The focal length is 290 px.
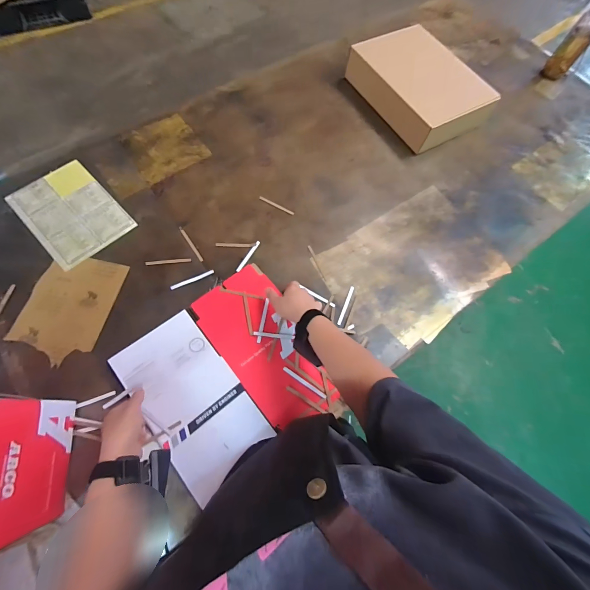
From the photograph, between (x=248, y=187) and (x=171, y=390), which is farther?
(x=248, y=187)

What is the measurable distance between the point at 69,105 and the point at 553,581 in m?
2.09

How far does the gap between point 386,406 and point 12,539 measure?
50.9 cm

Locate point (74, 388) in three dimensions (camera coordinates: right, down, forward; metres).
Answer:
(-0.414, 0.176, 0.552)

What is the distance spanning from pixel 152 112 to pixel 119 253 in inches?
56.26

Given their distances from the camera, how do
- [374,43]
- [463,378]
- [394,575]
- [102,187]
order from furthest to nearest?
[463,378] > [374,43] > [102,187] > [394,575]

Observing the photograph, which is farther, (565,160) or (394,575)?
(565,160)

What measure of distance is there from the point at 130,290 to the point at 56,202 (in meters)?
0.30

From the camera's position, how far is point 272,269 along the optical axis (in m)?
0.66

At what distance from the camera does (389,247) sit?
2.284 ft

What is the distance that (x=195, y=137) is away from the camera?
30.73 inches

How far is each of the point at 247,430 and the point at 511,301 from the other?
1464 mm

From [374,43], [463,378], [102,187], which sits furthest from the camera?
[463,378]

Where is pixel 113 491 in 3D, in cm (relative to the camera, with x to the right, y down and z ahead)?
(-23.2, 25.2, 37.6)

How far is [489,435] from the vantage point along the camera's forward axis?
130.3 cm

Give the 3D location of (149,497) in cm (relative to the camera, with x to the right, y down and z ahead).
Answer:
(-19.9, 27.6, 40.0)

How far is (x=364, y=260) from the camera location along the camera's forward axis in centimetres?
68.6

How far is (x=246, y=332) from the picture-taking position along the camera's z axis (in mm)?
590

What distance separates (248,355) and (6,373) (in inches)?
17.84

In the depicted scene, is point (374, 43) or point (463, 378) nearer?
point (374, 43)

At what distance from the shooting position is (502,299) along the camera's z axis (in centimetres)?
144.5

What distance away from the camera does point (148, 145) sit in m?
0.76

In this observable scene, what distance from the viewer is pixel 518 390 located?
1.27 m
